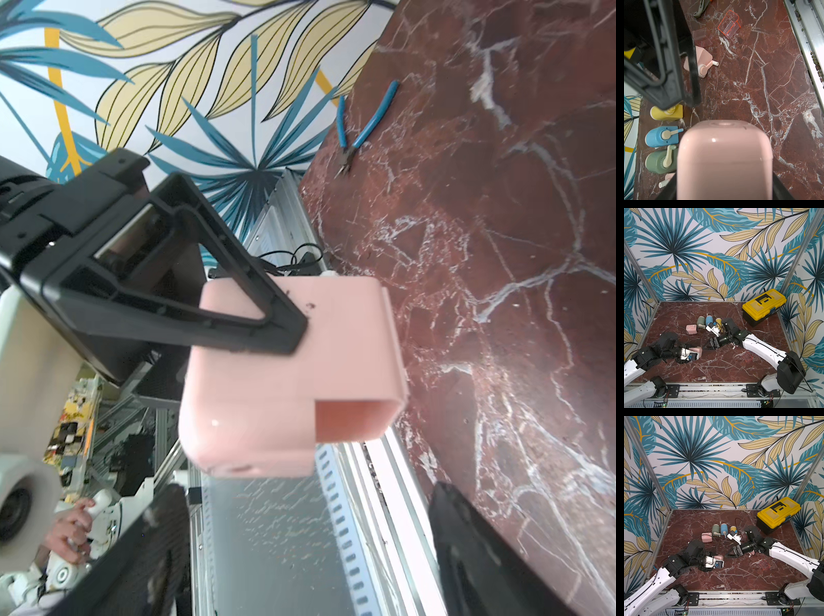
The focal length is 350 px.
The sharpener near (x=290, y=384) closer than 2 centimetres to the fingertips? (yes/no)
No.
